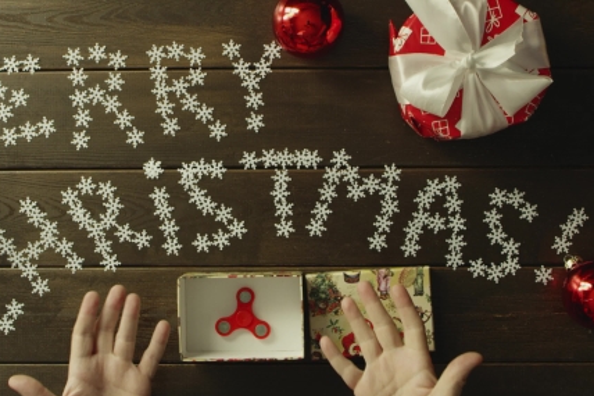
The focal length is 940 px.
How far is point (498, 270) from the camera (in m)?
1.12
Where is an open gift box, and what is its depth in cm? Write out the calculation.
Location: (283, 313)
Opposite edges: (178, 324), (428, 296)
Size in pixels = √((428 - 178)² + (324 - 296)²) = 252 px
Physical size ≈ 29.4 cm
Depth = focal length × physical size / size in pixels = 940 × 29.4 / 252 = 109.7 cm
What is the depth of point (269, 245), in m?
1.13
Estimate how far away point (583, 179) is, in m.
1.12
